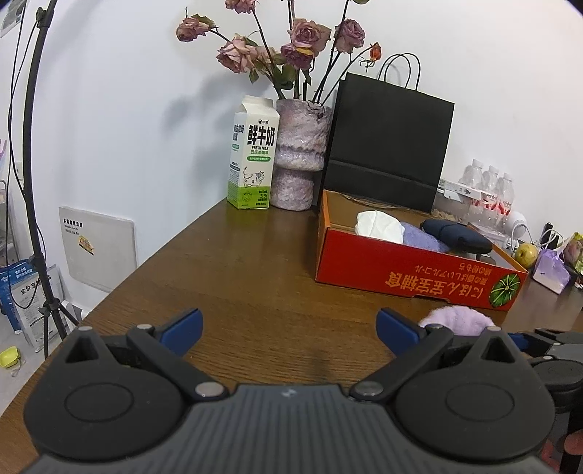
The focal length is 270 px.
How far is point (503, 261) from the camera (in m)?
0.36
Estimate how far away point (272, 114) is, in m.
0.51
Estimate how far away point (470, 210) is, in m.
0.60
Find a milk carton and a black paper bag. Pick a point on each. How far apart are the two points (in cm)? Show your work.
Milk carton: at (251, 153), depth ≈ 51.4 cm
Black paper bag: at (390, 145), depth ≈ 52.8 cm
Difference in the image plane ≈ 29.1 cm
Depth difference = 52.8 - 51.4 = 1.4 cm
Total distance = √(difference in the image plane² + depth difference²) = √(29.1² + 1.4²) = 29.1 cm
